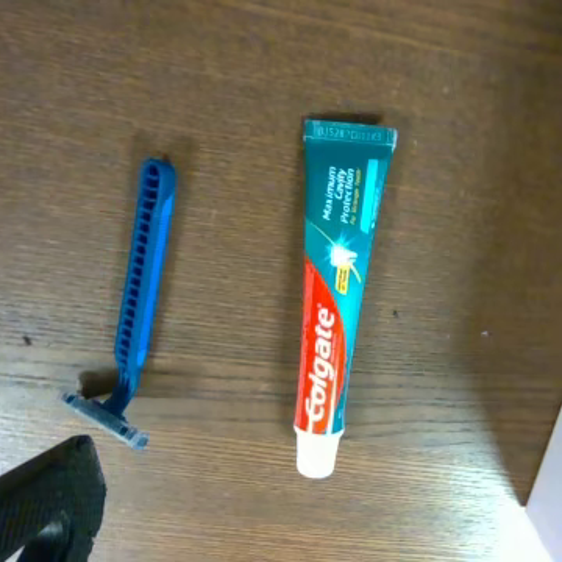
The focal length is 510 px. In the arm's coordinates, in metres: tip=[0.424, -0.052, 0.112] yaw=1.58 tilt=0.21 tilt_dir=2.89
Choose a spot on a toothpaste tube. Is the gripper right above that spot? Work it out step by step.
Toothpaste tube: pixel (347, 149)
Going straight down, the gripper lands at: (334, 303)
Gap right in the image ≈ 0.005 m
Gap up in the image ≈ 0.057 m
Image right, in the arm's axes = (cos(yaw), sin(yaw)) = (cos(1.58), sin(1.58)) = (-0.009, 1.000)
Image up, in the arm's axes = (-sin(yaw), cos(yaw)) = (-1.000, -0.009)
Move = gap right × image right + gap up × image up = 0.005 × (-0.009, 1.000) + 0.057 × (-1.000, -0.009) = (-0.057, 0.004) m
New position = tip + move = (0.424, -0.052) + (-0.057, 0.004) = (0.367, -0.048) m
Distance to move = √((-0.057)² + 0.004²) = 0.057 m
Lined up (within 0.02 m)? 0.057 ≥ 0.02, so no
